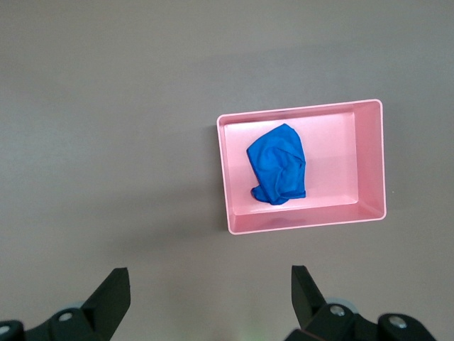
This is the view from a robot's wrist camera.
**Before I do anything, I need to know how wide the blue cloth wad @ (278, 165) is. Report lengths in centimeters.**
11.7cm

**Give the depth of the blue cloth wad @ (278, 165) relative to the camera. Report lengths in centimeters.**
61.7cm

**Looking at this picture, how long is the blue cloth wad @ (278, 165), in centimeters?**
16.9cm

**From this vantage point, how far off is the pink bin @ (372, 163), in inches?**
22.4in

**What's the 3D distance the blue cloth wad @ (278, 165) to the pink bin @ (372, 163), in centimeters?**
19.5cm

